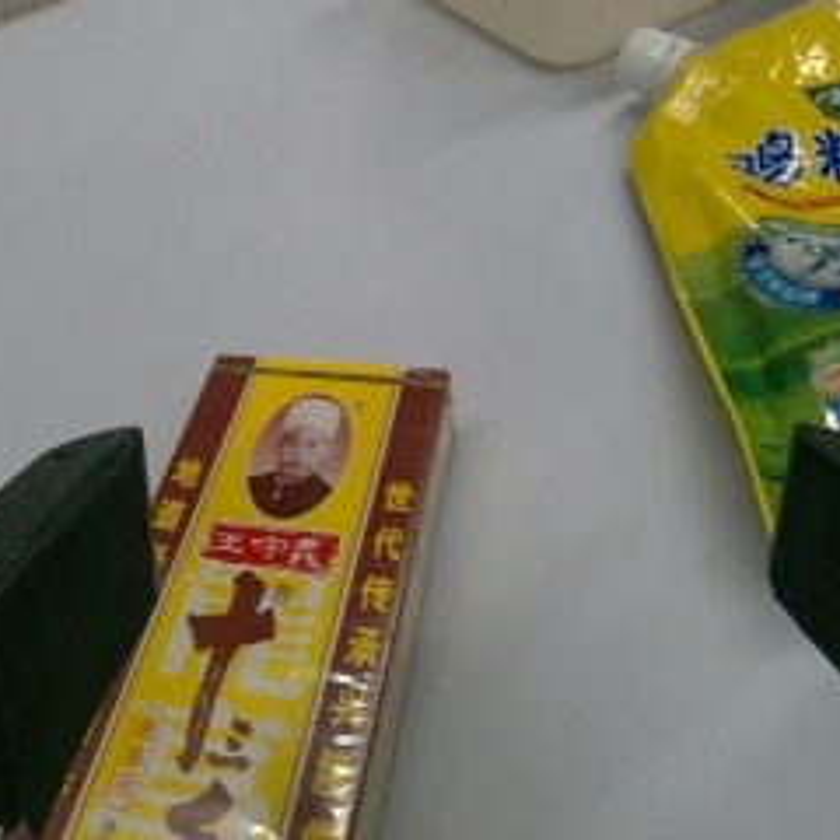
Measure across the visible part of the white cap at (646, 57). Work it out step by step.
Real size ≈ 1.9 cm
Edges: (624, 44), (672, 72)
Apparent size = sqrt((672 - 624)^2 + (72 - 44)^2) = 56 px
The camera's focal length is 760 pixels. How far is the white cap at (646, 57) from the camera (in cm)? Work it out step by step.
Distance = focal length * real size / apparent size = 760 * 1.9 / 56 = 25.8 cm
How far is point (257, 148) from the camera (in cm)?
28.4
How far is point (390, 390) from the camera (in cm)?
17.5
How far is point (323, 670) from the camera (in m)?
0.14
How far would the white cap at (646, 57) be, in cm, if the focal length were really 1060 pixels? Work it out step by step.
Distance = focal length * real size / apparent size = 1060 * 1.9 / 56 = 36.0 cm
